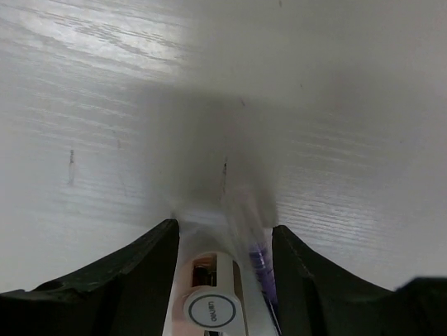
To be in line with the thin purple pen at (260, 268), the fingertips should slide 18 millimetres to the right.
